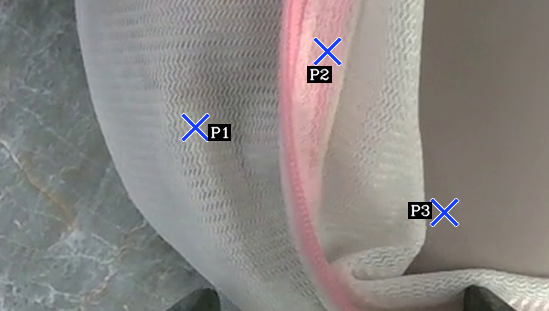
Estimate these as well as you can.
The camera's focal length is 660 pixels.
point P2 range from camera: 11.3cm.
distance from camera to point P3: 13.5cm.
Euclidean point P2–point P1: 3.3cm.
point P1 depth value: 13.2cm.
